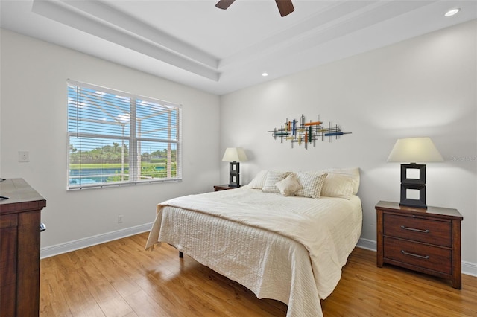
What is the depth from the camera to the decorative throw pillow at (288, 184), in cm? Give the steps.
Edge pixels: (279, 192), (298, 179)
Actual size parallel to the image plane ≈ 29.7 cm
Apparent size = √((298 − 279)² + (192 − 179)²) = 23 px
Focal length ≈ 220 px
Distance from the camera = focal length × actual size ÷ apparent size = 220 × 29.7 ÷ 23 = 284.1 cm
